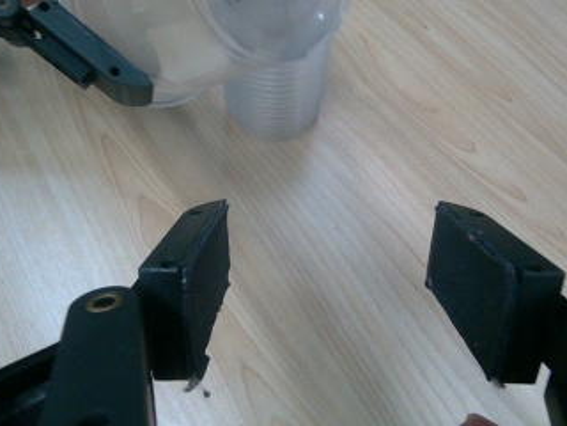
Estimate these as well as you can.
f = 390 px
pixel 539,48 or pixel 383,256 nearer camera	pixel 383,256
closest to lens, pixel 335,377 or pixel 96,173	pixel 335,377
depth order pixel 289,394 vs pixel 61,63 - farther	pixel 289,394
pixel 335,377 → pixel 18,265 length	7.9 inches
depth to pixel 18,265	9.3 inches
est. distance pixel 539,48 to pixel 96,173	15.0 inches
